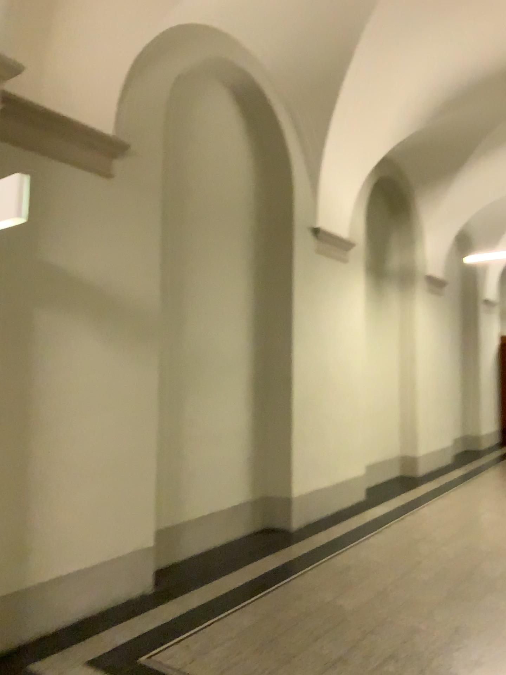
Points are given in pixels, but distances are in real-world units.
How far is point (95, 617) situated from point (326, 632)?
141cm

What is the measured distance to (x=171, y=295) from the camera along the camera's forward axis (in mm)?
4660

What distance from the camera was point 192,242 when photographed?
481 cm

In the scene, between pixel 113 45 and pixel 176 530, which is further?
pixel 176 530

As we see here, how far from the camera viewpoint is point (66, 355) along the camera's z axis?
3.45 m

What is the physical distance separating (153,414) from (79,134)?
1.92 meters

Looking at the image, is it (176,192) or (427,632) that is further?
(176,192)

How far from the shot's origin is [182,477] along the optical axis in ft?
15.2

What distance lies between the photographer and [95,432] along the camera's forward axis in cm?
362

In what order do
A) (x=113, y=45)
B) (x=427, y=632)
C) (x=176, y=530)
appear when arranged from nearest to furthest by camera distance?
(x=427, y=632), (x=113, y=45), (x=176, y=530)

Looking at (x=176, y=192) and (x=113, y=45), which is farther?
(x=176, y=192)

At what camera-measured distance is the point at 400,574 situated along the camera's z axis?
14.0 feet

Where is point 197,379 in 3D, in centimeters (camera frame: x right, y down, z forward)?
(-48, 38, 484)

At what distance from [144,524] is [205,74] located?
3733mm

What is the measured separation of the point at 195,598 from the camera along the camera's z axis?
148 inches

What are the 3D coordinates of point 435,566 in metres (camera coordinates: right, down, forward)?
(1.41, 1.80, 4.43)

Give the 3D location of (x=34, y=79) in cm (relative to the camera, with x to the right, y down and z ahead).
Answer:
(-128, -149, 331)

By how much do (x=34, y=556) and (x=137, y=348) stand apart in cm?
144

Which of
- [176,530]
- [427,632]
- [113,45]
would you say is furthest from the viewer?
[176,530]

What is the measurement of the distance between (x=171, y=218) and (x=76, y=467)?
2.17 m

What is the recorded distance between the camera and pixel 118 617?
349cm

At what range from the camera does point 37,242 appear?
3305 mm

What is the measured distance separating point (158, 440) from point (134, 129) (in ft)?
7.56
